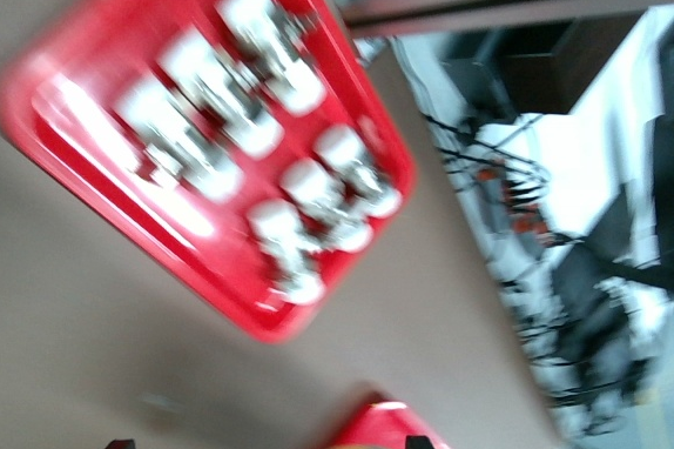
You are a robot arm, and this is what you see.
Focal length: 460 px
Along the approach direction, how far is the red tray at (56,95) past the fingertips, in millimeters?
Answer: 182 millimeters
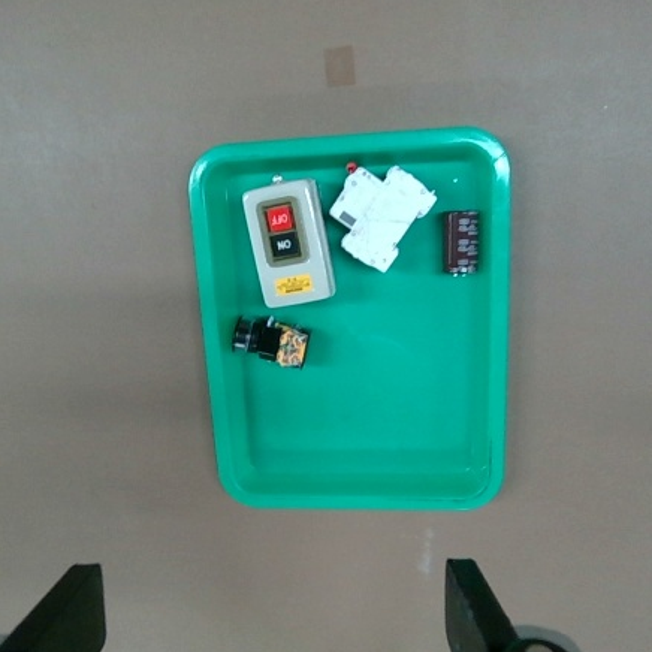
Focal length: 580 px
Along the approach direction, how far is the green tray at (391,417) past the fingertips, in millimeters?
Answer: 378 millimeters
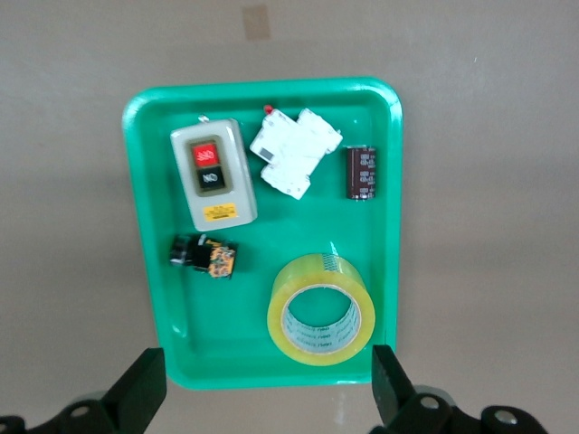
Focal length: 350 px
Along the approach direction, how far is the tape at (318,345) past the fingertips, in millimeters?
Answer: 208 millimeters
